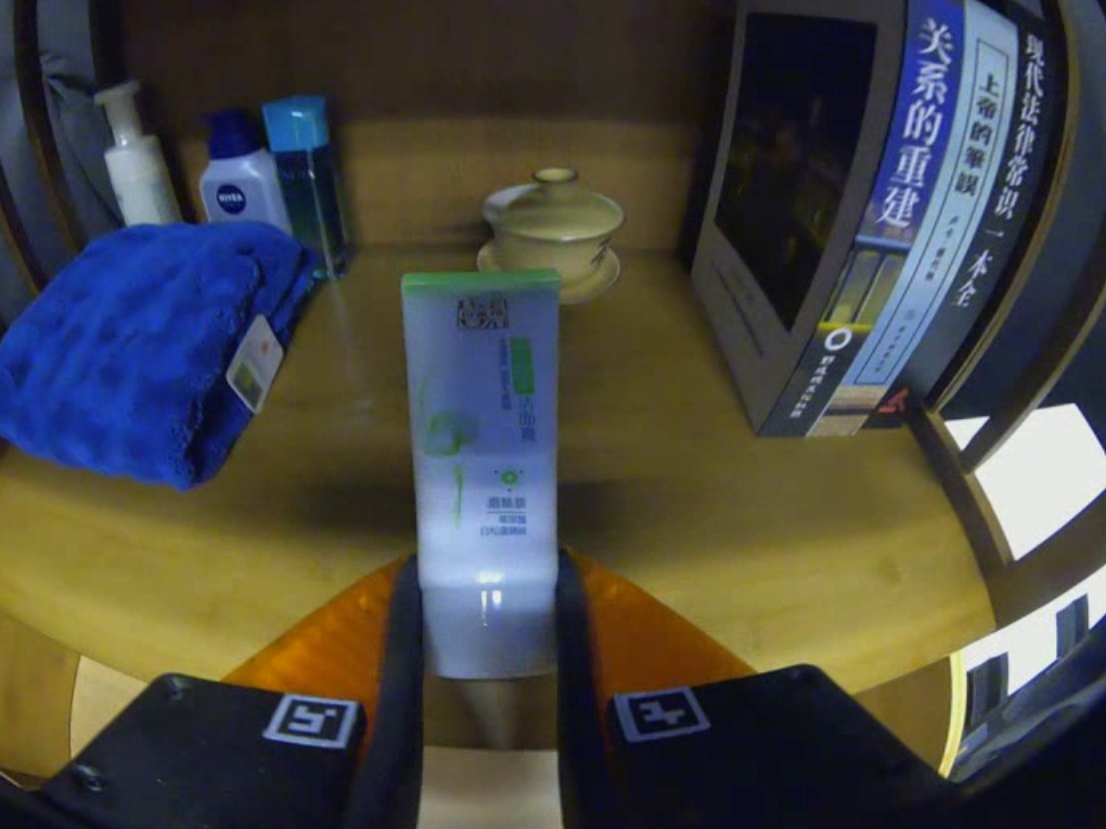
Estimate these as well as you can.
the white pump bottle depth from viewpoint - 0.295 m.
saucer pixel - (597, 284)
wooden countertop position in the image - (732, 514)
